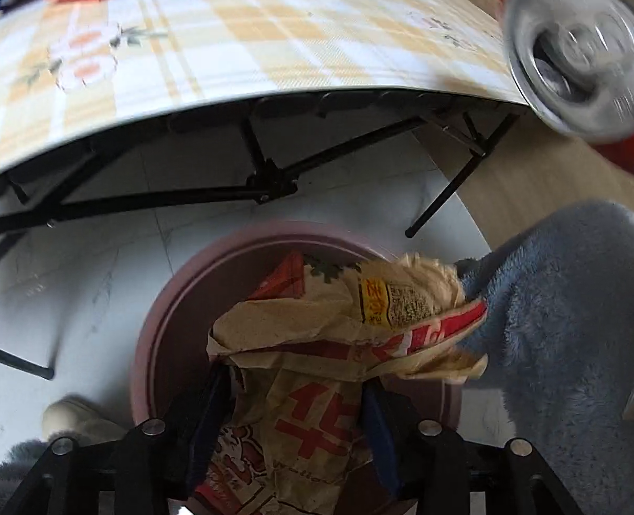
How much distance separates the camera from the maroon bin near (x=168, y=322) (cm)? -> 20.2 cm
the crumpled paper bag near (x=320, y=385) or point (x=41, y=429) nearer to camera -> the crumpled paper bag near (x=320, y=385)
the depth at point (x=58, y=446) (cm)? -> 5.2 cm
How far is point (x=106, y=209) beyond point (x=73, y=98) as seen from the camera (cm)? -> 10.7 cm
